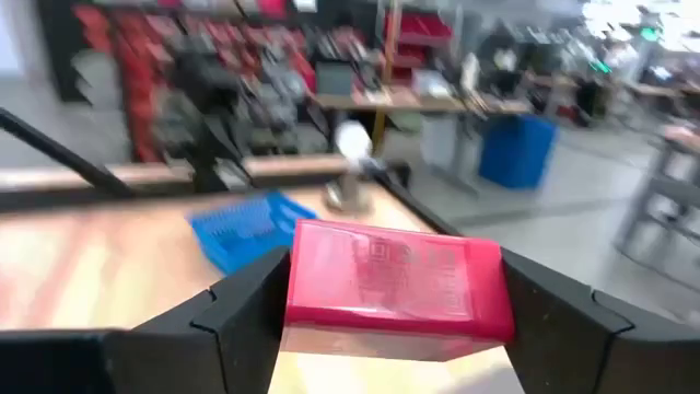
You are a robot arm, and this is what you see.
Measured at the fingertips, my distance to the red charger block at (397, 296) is 0.024 metres.
